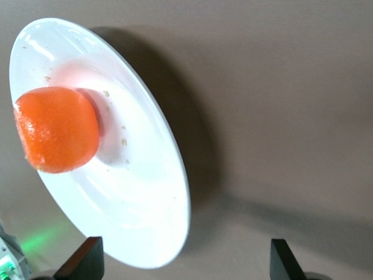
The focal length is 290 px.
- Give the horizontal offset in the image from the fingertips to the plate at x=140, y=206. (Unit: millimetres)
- 50 millimetres left
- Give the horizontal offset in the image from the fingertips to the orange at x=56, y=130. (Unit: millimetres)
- 100 millimetres left
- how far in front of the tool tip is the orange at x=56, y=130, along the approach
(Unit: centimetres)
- 5.3 centimetres
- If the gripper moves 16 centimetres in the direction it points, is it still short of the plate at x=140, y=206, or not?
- no
